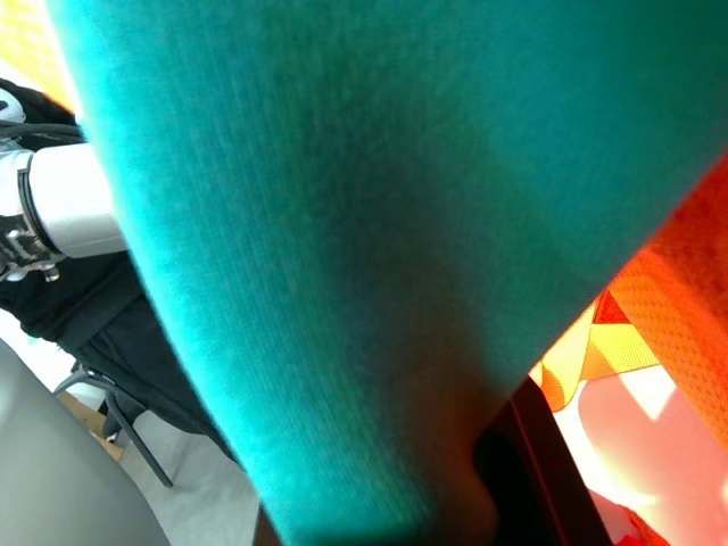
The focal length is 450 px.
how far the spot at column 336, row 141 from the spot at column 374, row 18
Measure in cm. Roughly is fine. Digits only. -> 1
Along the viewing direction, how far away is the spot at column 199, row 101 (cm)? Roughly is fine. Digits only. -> 4
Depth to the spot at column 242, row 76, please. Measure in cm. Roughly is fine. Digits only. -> 4
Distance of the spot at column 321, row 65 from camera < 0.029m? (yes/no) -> no
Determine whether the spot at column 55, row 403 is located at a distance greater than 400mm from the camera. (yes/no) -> no
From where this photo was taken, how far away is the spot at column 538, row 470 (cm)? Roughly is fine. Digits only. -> 6
